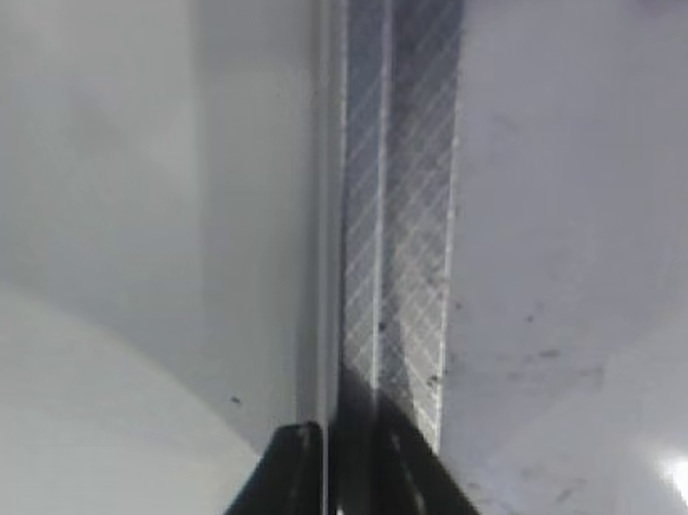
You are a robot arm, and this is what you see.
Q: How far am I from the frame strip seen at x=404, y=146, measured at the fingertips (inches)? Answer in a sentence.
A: The gap between the jaw tips and the frame strip seen at x=404, y=146 is about 2.0 in.
